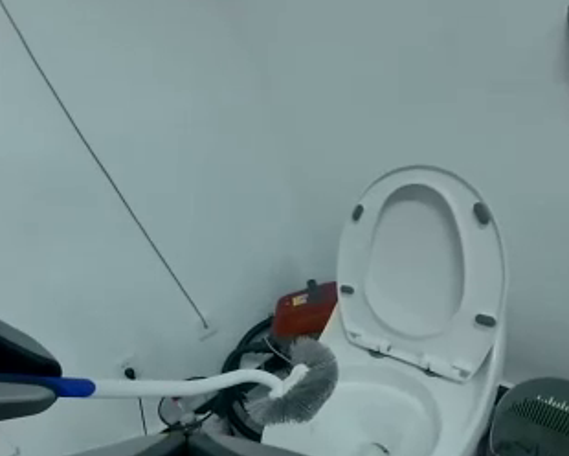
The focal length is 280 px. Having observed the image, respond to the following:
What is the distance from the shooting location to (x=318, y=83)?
1.016 m

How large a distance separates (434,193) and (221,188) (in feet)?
2.374

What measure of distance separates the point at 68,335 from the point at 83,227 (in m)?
0.355

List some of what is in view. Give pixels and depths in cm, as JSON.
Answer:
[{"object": "bowl", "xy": [386, 414], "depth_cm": 61.2}]

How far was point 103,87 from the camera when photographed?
770 mm

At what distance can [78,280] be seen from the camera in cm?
67.8

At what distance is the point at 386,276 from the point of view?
0.660 meters

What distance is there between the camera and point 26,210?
23.21 inches

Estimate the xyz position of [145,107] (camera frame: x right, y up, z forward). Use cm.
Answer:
(-43.6, 43.2, 86.8)

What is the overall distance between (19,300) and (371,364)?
3.289 feet

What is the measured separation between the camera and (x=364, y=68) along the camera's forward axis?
2.897ft

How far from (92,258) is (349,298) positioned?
2.484ft

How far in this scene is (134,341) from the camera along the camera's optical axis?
2.583 feet

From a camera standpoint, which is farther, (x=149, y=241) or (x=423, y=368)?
(x=149, y=241)

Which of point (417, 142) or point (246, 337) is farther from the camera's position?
point (246, 337)

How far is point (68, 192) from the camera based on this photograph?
2.233ft

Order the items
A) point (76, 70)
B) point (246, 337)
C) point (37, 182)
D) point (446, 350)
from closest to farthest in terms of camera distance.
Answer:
point (446, 350), point (37, 182), point (76, 70), point (246, 337)

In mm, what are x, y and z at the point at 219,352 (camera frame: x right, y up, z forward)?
(-247, -498, 1028)
